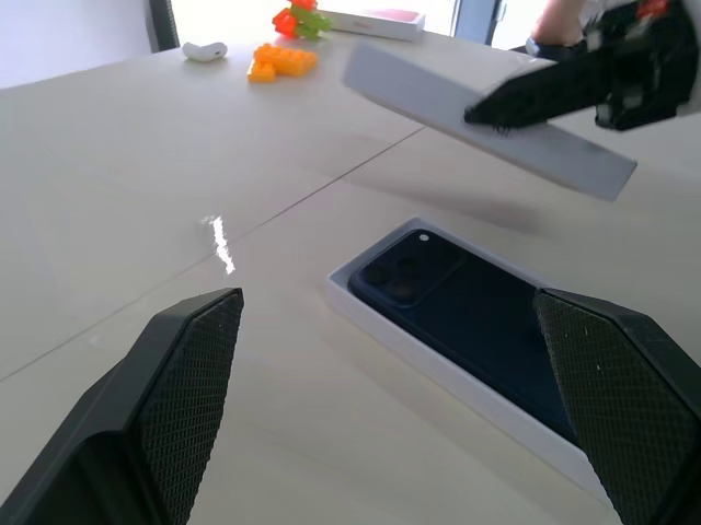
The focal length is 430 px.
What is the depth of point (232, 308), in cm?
9.5
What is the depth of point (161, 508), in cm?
6.3
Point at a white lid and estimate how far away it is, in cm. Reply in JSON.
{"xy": [482, 131], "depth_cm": 26.2}
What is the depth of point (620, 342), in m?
0.071
